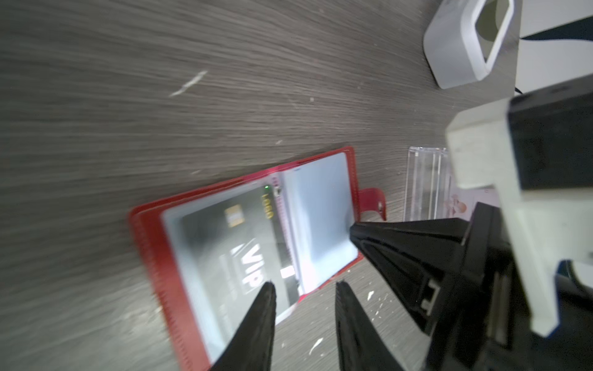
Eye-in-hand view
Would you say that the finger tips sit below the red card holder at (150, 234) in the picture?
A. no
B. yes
B.
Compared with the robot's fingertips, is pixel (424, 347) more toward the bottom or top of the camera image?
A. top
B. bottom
B.
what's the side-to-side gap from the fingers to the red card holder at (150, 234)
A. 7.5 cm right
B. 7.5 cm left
B.
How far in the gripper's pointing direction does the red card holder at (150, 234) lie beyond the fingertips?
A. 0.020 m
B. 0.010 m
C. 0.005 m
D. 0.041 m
A.
